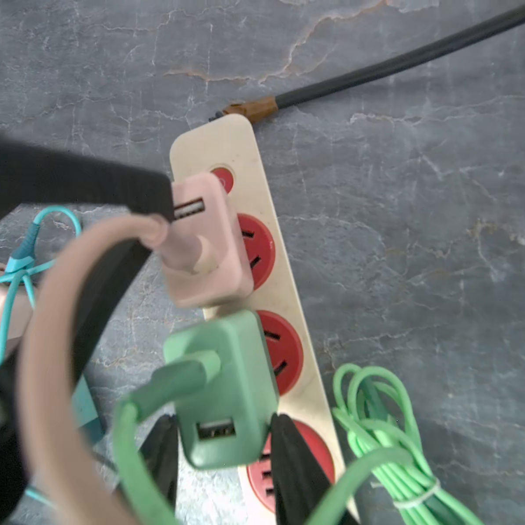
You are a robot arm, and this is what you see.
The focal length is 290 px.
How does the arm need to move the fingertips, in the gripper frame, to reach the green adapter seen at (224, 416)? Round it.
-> right by 0 cm; up by 1 cm; back by 0 cm
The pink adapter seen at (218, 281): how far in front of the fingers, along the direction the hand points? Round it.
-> 2 cm
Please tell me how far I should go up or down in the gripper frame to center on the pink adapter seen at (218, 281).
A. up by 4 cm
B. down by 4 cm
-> A
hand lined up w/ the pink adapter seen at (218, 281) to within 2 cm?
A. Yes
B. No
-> B
